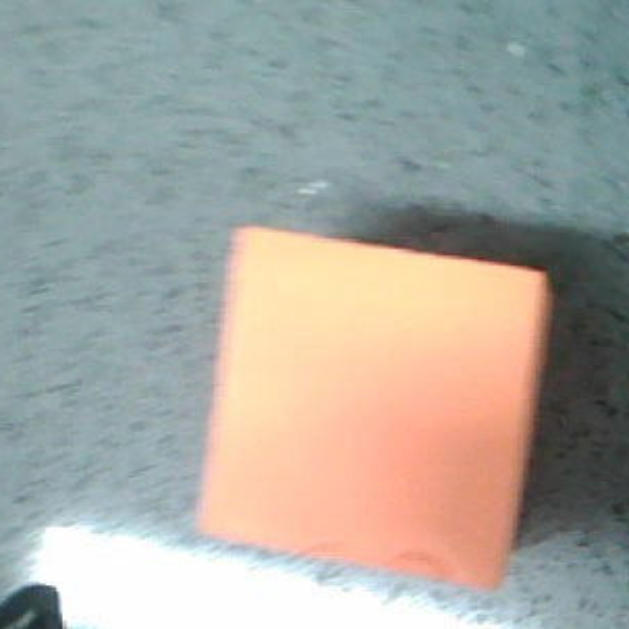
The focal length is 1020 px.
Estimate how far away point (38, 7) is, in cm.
26.6
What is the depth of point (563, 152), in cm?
24.3
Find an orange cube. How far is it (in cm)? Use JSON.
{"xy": [380, 368], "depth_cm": 18.8}
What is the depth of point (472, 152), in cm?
24.7
